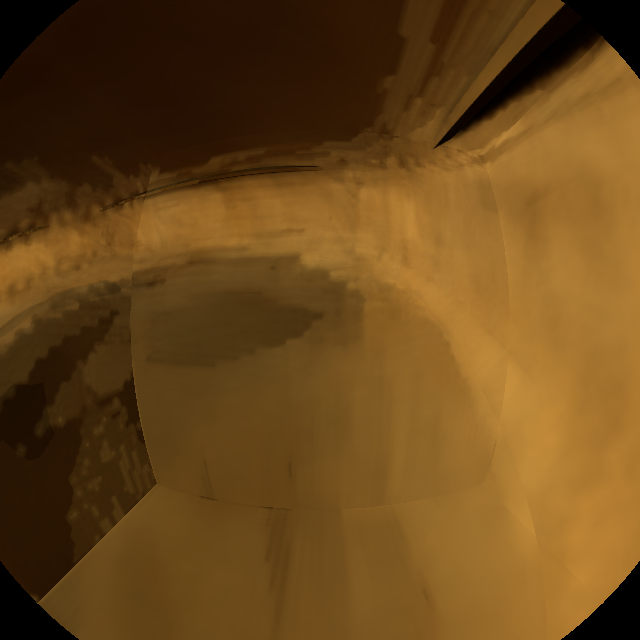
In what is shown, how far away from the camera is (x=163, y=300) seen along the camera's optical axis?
16.7 cm

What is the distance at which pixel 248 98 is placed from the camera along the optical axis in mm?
91

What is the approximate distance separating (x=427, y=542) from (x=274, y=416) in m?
0.060

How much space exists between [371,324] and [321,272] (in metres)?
0.104

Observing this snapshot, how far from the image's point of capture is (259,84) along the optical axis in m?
0.076

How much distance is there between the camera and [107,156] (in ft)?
0.380

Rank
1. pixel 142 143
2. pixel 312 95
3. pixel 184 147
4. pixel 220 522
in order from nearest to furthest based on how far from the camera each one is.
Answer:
pixel 220 522
pixel 312 95
pixel 142 143
pixel 184 147

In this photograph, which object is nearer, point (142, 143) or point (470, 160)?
point (470, 160)

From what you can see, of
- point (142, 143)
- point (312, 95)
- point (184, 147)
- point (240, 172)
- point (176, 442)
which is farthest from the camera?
point (240, 172)

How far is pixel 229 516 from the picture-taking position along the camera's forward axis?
0.042 m

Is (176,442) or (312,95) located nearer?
(176,442)

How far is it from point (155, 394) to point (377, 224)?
8.08 inches

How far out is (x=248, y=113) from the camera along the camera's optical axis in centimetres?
11.2

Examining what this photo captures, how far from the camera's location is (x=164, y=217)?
0.938 ft

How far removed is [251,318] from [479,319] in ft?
0.407

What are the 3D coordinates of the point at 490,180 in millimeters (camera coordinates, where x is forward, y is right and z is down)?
(64, 64, -53)

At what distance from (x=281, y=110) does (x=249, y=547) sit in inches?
7.66

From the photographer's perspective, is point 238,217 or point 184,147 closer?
point 184,147

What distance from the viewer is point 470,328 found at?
76 mm

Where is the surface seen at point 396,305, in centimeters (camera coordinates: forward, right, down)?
(14.3, 4.7, -0.9)

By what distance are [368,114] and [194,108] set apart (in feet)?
0.339

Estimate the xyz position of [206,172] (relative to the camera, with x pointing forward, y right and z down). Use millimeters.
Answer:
(223, -132, -172)

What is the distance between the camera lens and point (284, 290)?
0.189 metres
